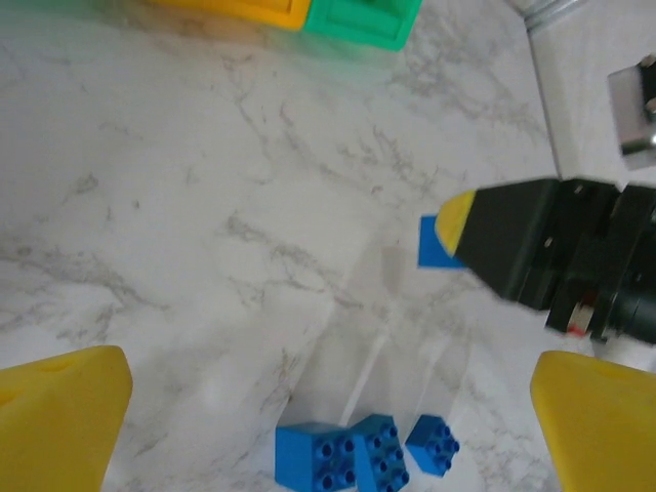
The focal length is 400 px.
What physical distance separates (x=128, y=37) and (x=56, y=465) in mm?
252

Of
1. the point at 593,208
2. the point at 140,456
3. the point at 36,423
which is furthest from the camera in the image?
the point at 140,456

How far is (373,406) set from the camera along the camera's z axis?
0.986ft

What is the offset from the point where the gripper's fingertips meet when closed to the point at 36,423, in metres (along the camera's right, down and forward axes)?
(-0.050, 0.001, -0.028)

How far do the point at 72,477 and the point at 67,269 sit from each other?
0.494 ft

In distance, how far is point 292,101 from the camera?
318 mm

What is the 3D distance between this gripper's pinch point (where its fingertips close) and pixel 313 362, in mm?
189

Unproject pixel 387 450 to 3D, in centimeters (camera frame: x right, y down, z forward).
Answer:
(4.2, 14.2, 27.4)

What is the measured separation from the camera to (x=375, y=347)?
315 millimetres

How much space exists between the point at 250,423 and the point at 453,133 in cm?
37.6

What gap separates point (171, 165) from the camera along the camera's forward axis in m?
0.245

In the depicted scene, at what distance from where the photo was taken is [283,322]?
26.9 cm

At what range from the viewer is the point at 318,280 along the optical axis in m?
0.294

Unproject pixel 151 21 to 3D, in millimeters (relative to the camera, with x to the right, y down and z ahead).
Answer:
(-113, -144, 257)

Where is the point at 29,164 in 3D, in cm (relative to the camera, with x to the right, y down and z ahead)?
(-14.9, -4.0, 19.9)

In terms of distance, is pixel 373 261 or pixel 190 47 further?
pixel 373 261

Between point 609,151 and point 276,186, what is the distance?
594 millimetres

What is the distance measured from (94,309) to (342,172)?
20.8 cm

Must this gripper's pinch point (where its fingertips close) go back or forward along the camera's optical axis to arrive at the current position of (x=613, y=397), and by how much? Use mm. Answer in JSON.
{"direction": "back", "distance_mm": 25}

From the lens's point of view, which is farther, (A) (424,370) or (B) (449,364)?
(B) (449,364)

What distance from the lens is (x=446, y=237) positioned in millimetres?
208

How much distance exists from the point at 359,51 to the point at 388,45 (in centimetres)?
3.3

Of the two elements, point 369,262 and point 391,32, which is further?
point 391,32

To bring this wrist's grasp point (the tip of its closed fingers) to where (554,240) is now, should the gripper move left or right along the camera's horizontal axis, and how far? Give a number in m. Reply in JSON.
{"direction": "right", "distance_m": 0.099}

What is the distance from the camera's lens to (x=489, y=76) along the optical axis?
22.01 inches

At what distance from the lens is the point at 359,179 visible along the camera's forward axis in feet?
1.134

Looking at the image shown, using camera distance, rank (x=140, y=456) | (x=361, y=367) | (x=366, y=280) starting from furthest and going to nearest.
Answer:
(x=366, y=280), (x=361, y=367), (x=140, y=456)
